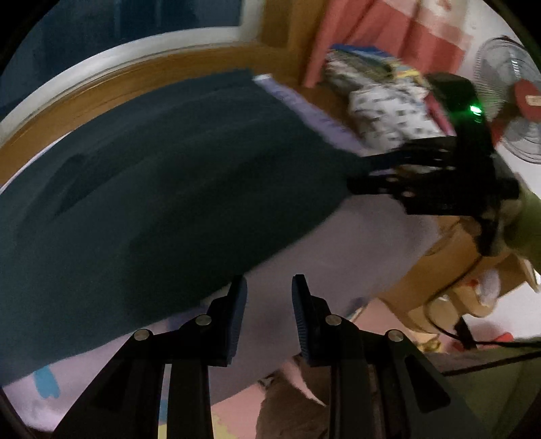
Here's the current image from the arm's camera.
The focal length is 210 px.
Query: How much distance separates the camera from the dark teal garment at (168,186)? [meters]
Result: That's 0.162 m.
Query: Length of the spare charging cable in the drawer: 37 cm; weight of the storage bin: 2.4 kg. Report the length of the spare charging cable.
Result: The spare charging cable is 37 cm long.
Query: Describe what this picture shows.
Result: A dark cloth is spread over a pale lavender sheet beside a curved wooden frame, with a black robotic gripper reaching in from the right, more gripper jaws in the foreground, and a fan and a pile of fabrics behind.
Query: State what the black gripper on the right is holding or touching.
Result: The edge of the dark cloth
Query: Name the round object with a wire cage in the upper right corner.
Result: An electric fan
